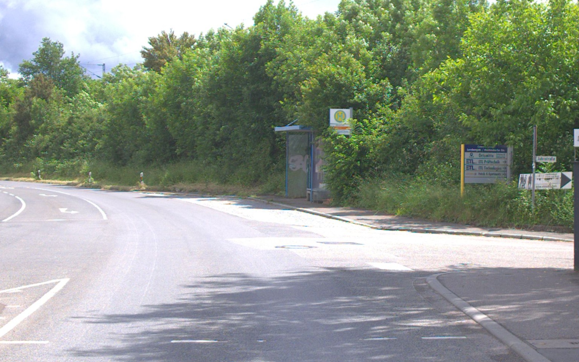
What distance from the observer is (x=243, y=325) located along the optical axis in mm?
12002

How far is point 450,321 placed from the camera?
12207mm

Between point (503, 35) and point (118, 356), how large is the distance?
26.5 meters

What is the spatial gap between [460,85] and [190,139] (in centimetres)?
4157

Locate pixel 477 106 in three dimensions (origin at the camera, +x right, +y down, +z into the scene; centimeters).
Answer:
(593, -235, 4108)

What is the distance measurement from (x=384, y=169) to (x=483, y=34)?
10222 mm

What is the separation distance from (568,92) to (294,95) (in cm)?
2558

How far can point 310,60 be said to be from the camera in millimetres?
54916

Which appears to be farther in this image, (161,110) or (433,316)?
(161,110)

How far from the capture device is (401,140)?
43.1 meters

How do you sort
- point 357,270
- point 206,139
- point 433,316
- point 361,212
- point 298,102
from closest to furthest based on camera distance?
point 433,316 → point 357,270 → point 361,212 → point 298,102 → point 206,139

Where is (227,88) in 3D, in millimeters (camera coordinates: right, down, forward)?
(-2999, -4435, 63136)

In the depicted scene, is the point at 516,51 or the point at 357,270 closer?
the point at 357,270

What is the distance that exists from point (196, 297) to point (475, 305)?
10.6 ft

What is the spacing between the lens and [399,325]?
11.9 m

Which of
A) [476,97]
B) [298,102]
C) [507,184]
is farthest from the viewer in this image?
[298,102]

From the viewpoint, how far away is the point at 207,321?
1231 centimetres

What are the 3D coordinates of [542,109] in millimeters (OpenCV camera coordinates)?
(6923, -1943, 35444)

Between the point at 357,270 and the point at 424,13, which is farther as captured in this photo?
the point at 424,13

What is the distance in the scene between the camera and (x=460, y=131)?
3809 cm

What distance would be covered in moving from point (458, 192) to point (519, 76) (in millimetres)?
3648

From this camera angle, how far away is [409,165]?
4293 centimetres

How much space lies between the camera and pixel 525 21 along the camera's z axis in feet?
114
